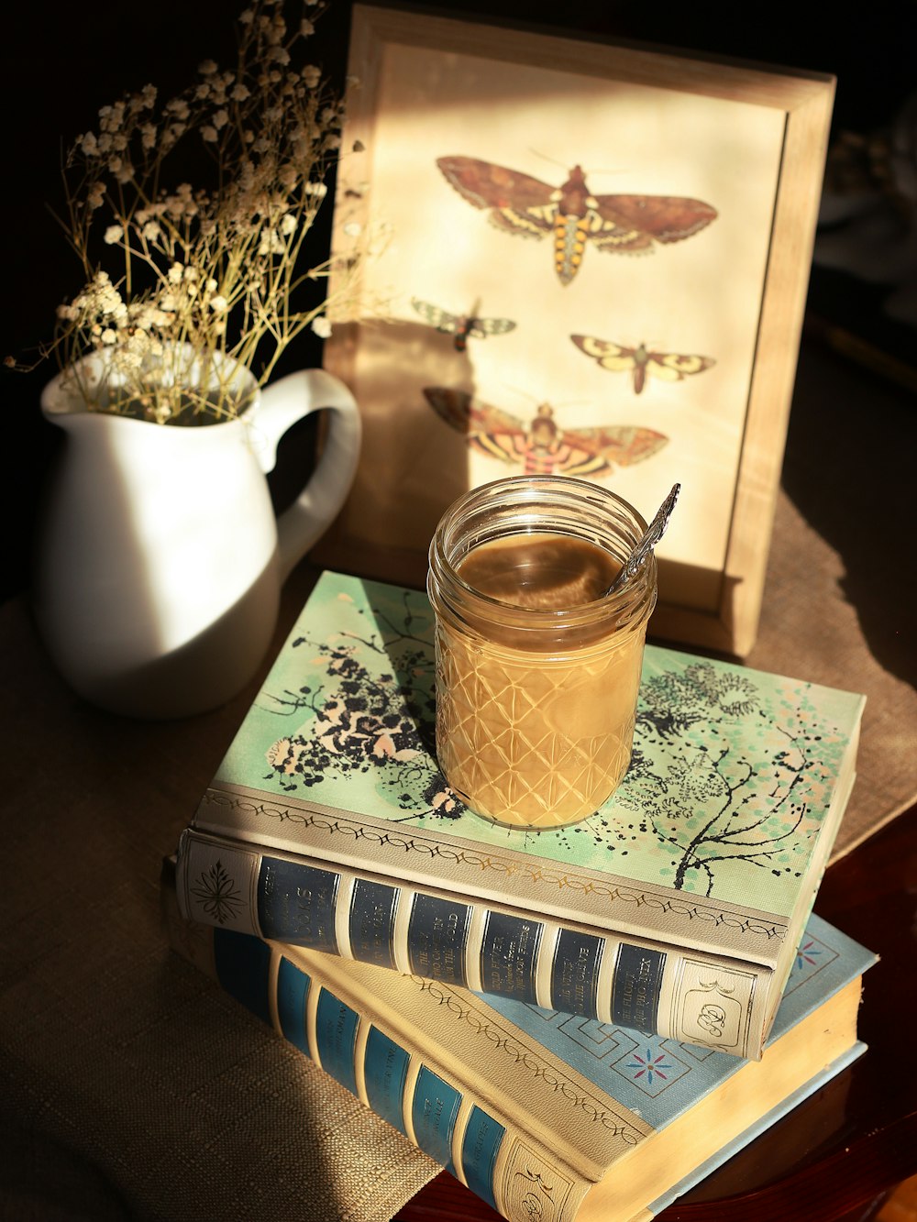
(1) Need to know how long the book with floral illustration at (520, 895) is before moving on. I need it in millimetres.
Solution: 198 mm
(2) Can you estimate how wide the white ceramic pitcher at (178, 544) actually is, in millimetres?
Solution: 144 mm
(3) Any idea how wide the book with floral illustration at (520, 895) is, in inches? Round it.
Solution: 5 in
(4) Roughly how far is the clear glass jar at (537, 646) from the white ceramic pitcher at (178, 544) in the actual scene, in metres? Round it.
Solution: 0.18 m
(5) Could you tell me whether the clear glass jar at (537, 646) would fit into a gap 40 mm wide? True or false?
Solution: false
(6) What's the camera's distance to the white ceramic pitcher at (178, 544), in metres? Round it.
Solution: 0.74 m
